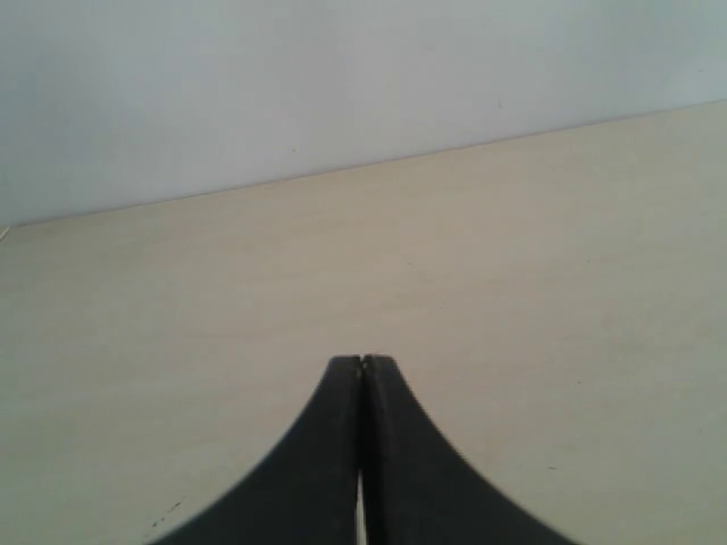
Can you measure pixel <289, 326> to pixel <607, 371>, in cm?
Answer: about 23 centimeters
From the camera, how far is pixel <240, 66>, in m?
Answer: about 0.60 meters
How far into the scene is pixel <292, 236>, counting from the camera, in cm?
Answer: about 57 centimeters
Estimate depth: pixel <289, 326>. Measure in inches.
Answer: about 18 inches
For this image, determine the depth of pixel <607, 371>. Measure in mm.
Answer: about 357 millimeters
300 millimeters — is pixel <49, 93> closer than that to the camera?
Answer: no
